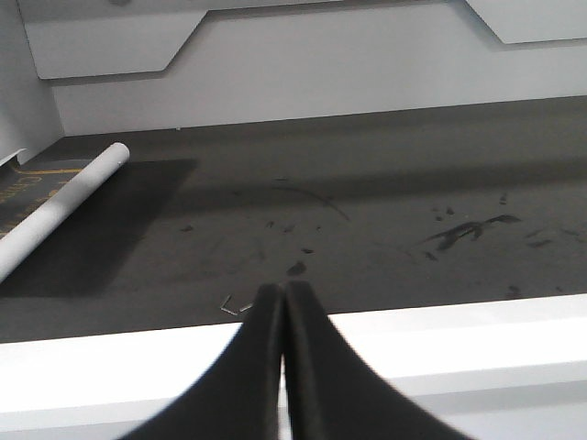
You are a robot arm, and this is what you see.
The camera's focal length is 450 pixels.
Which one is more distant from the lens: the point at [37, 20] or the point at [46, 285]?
point at [37, 20]

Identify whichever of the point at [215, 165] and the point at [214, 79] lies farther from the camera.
point at [214, 79]

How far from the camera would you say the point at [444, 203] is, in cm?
56.9

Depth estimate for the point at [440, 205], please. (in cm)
56.5

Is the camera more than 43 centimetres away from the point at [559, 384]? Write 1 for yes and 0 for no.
0

